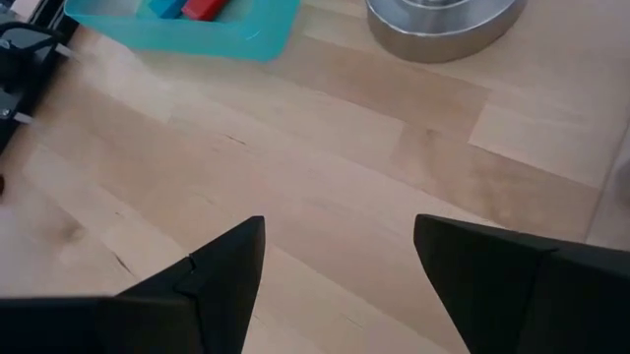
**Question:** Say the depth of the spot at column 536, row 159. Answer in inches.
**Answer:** That's 8.8 inches.

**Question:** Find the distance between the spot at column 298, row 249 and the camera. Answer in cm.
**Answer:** Somewhere near 26.7 centimetres.

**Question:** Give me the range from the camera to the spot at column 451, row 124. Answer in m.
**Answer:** Estimated at 0.249 metres.

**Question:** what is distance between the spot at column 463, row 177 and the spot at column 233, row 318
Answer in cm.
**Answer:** Best guess: 21.0 centimetres.

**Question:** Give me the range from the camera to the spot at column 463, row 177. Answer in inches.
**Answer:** 9.3 inches or so.

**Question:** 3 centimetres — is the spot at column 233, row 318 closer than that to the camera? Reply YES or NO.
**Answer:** NO

